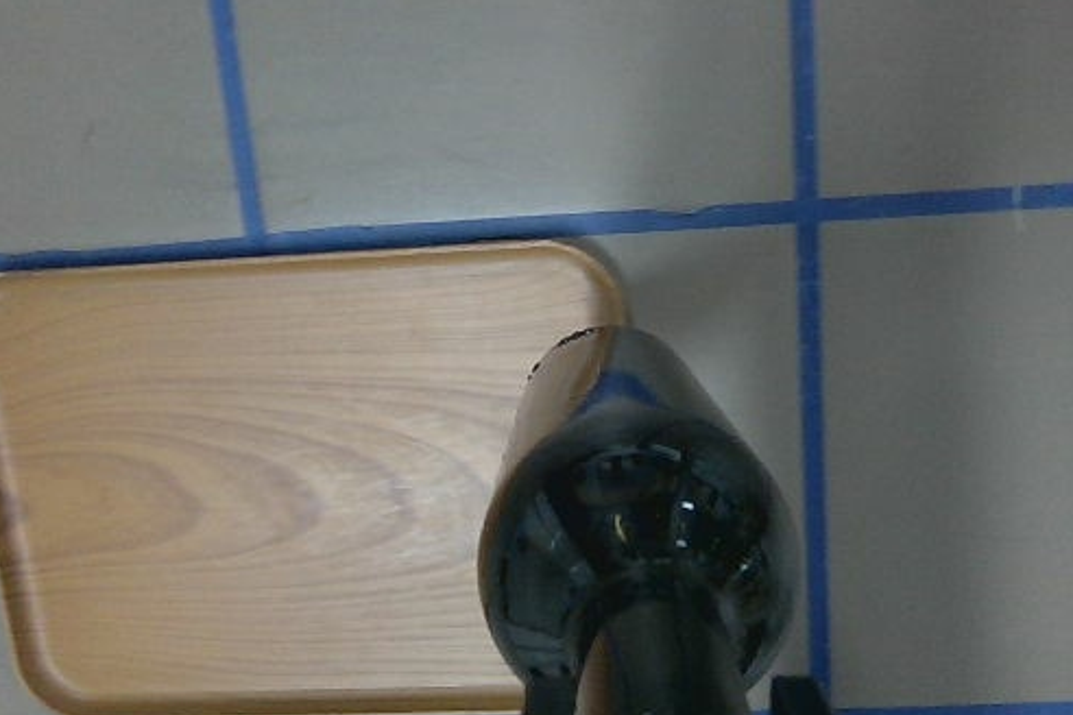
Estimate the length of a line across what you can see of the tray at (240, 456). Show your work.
True size ≈ 22.3 cm
Edges: (284, 259), (310, 712)
Size in pixels = sqrt((310 - 284)^2 + (712 - 259)^2) = 454 px
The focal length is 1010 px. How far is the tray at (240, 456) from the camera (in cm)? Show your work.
Distance from the camera = focal length * true size / size in pixels = 1010 * 22.3 / 454 = 49.6 cm
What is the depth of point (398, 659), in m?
0.489
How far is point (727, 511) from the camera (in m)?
0.221
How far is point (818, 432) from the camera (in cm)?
45.2
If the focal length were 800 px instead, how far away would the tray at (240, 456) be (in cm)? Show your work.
Distance from the camera = focal length * true size / size in pixels = 800 * 22.3 / 454 = 39.3 cm
